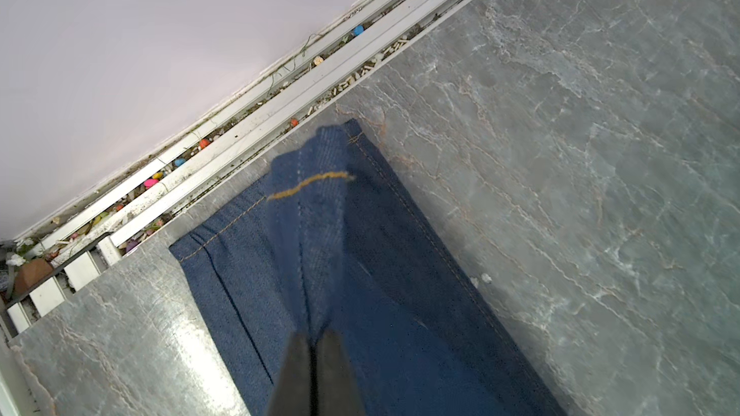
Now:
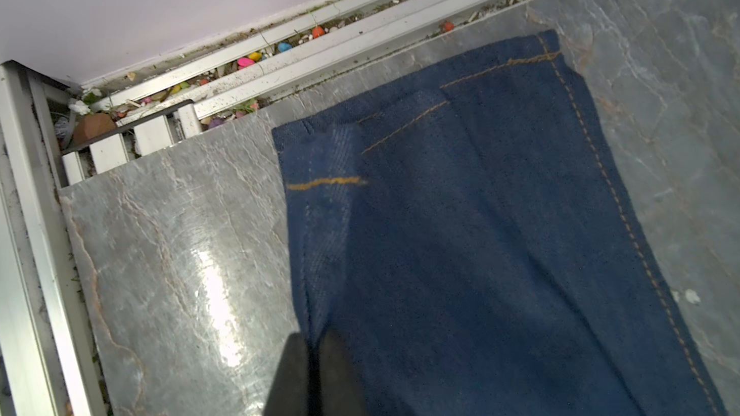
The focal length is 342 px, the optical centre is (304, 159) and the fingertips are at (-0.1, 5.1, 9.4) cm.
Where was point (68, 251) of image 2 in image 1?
[26, 389]
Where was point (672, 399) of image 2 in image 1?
[487, 355]
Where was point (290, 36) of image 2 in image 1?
[183, 152]
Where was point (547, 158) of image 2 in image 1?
[371, 209]
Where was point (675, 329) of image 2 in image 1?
[478, 305]
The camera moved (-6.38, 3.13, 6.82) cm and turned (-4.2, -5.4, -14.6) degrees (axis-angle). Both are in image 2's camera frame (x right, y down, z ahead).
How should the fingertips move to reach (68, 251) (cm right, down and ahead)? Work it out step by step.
Same point in image 1: (26, 389)
Lens distortion: small, but non-square pixels can throw off triangulation
Depth by eye ≈ 19.7 cm
Right of the camera ≈ -13.6 cm
Down from the camera ≈ 5.0 cm
From the fingertips = (right, down, depth) - fingertips = (-13.6, 5.0, 19.7) - (-0.1, 5.1, 9.4) = (-13.5, -0.1, 10.3) cm
Between the fingers? no
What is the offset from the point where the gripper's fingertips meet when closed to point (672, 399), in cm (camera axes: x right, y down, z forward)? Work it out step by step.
Same point in image 1: (487, 355)
Lens distortion: small
Corrected for the turn = (487, 355) rotated by (4.2, 5.4, 14.6) degrees = (467, 375)
Shift in x = 467 - 672 = -205 px
Pixels from centre = 467 - 304 = 163 px
Depth = (focal length * move right - pixels from centre * move ahead) / shift = (342 * (-6.38) - 163 * 6.82) / (-205) = (-2181.96 - 1111.66) / (-205) = -3293.62 / (-205) = 16.1 cm
Right of the camera ≈ 17.4 cm
Down from the camera ≈ 10.7 cm
From the fingertips = (right, down, depth) - fingertips = (17.4, 10.7, 16.1) - (-0.1, 5.1, 9.4) = (17.5, 5.6, 6.7) cm
Between the fingers? no
